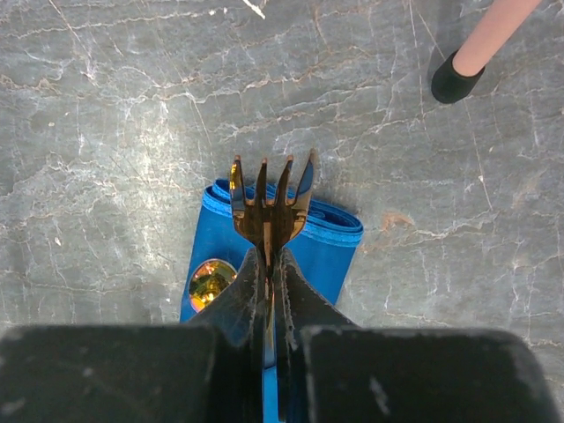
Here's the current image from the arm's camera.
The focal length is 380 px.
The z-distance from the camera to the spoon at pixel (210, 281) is 21.3 cm.
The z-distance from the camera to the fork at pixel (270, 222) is 12.9 cm.
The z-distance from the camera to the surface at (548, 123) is 20.8 cm.
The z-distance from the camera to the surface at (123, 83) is 21.3 cm.
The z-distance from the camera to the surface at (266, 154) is 22.0 cm.
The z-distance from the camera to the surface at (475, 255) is 23.1 cm.
